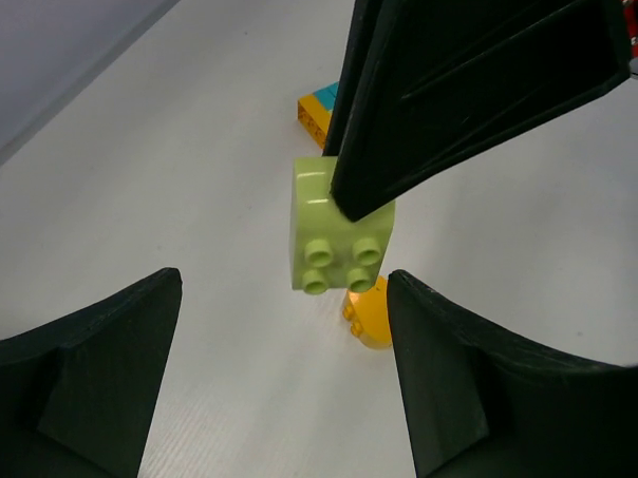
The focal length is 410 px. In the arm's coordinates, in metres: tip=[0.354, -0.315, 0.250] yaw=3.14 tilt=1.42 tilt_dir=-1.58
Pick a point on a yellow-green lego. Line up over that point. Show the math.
Yellow-green lego: pixel (336, 251)
Where the gripper would land: (280, 277)
Offset right in the image ≈ 0.018 m
Offset up in the image ≈ 0.000 m
Image right, in the arm's axes = (cos(yaw), sin(yaw)) = (cos(3.14), sin(3.14)) = (-1.000, 0.002)
Image up, in the arm's axes = (-sin(yaw), cos(yaw)) = (-0.002, -1.000)
Move = offset right × image right + offset up × image up = 0.018 × (-1.000, 0.002) + 0.000 × (-0.002, -1.000) = (-0.018, 0.000) m
Target = tip + move = (0.354, -0.315) + (-0.018, 0.000) = (0.336, -0.315) m
Length of the move = √((-0.018)² + 0.000²) = 0.018 m
Lined up before moving (within 0.02 m)? 0.018 < 0.02, so yes
